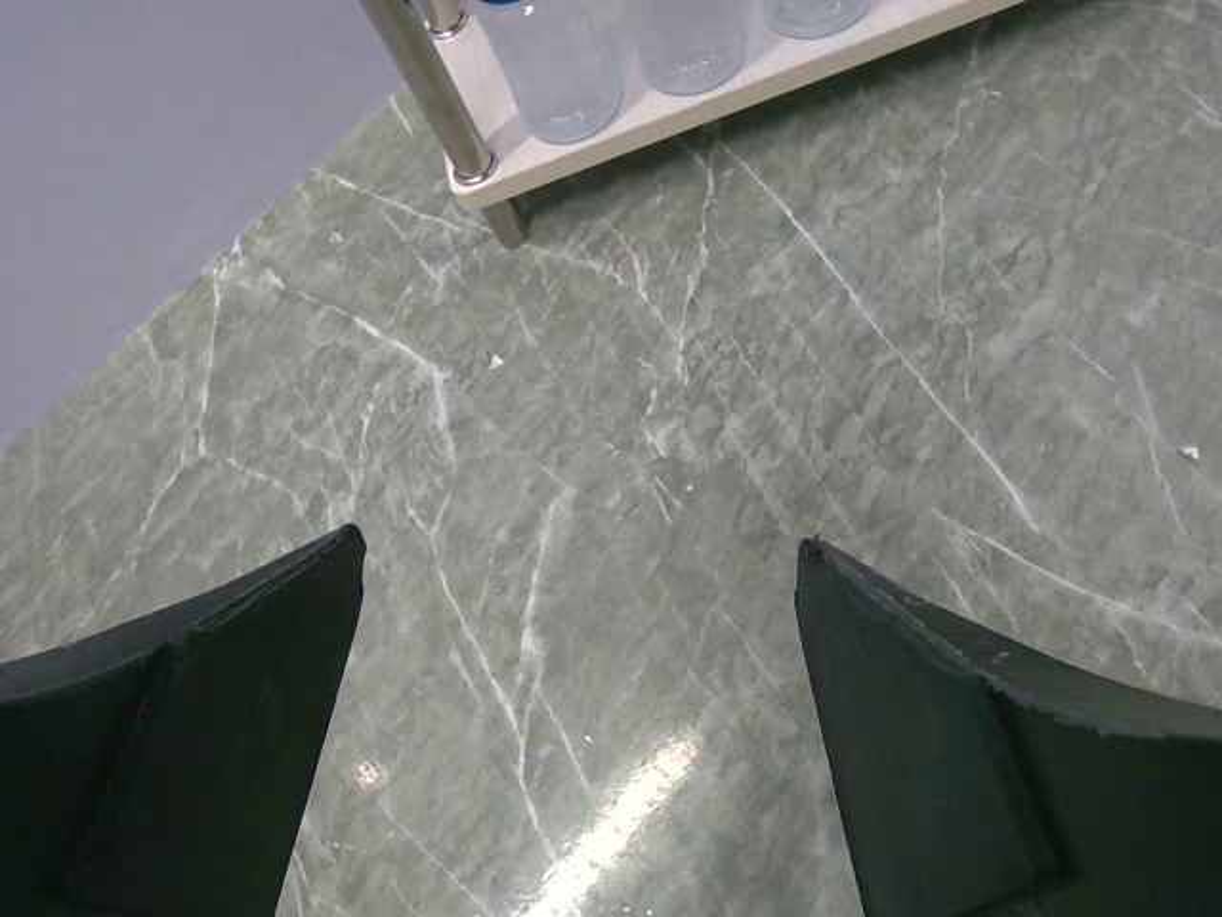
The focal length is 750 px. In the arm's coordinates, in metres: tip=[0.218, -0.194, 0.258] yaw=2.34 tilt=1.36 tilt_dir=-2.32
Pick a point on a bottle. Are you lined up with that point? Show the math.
Bottle: pixel (566, 85)
Spot straight below the gripper: (721, 726)
Gap right in the image: about -0.059 m
Gap up in the image: about 0.343 m
Image right, in the arm's axes = (cos(yaw), sin(yaw)) = (cos(2.34), sin(2.34)) = (-0.696, 0.718)
Image up, in the arm's axes = (-sin(yaw), cos(yaw)) = (-0.718, -0.696)
Move = gap right * image right + gap up * image up = -0.059 * (-0.696, 0.718) + 0.343 * (-0.718, -0.696) = (-0.205, -0.281) m
New position = tip + move = (0.218, -0.194) + (-0.205, -0.281) = (0.013, -0.475) m
Length of the move = sqrt((-0.205)^2 + (-0.281)^2) = 0.348 m
Lined up (within 0.02 m)? 0.348 >= 0.02, so no
